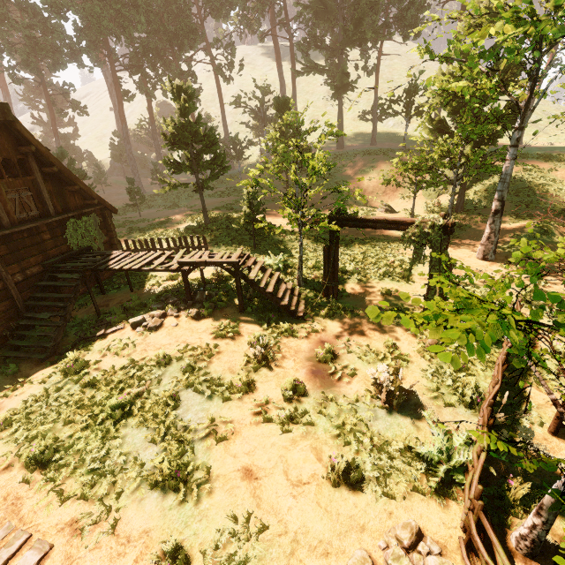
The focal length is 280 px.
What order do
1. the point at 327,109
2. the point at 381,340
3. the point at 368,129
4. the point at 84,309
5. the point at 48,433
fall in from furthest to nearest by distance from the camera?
the point at 327,109, the point at 368,129, the point at 84,309, the point at 381,340, the point at 48,433

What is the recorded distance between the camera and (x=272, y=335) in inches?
376

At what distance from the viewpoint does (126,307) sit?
38.0ft

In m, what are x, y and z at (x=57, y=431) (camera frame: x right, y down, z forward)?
(-5.15, 3.41, 6.47)

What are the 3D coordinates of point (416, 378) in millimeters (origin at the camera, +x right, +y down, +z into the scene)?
(3619, 2592, 7645)

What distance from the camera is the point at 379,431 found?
6.22 m

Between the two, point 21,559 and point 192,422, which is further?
point 192,422

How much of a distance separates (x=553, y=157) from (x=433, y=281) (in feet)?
116

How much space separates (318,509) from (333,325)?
587 cm

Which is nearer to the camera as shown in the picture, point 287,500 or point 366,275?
point 287,500

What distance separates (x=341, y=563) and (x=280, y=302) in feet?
22.8

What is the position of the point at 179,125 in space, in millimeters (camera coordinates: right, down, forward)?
(-6115, -9317, 16797)

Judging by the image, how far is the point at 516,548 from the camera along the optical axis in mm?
4273

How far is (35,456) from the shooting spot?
5914 millimetres

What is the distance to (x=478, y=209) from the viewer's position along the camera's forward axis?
23734 mm

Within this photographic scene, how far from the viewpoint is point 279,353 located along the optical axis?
8.83 metres

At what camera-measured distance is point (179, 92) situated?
16.8m

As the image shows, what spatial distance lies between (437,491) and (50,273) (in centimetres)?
1357

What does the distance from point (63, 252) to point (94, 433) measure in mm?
9482

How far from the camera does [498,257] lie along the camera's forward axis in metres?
14.8

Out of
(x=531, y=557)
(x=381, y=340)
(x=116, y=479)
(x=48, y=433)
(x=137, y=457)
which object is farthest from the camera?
(x=381, y=340)

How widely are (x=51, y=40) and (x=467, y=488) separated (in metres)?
44.2
